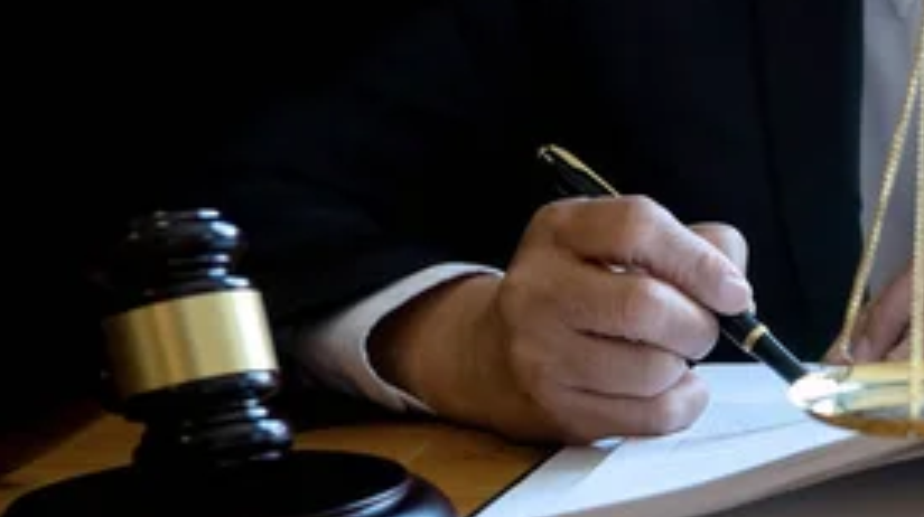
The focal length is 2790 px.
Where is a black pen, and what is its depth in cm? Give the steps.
Pixel: (730, 320)
Edges: (542, 146), (801, 377)
Apparent span = sqrt((801 - 542)^2 + (377 - 146)^2) = 347 px
Real span ≈ 10.9 cm
Distance = focal length * real span / apparent span = 2790 * 10.9 / 347 = 87.6 cm
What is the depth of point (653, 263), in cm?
85.0
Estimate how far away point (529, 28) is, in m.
1.20
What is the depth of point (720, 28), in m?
1.18
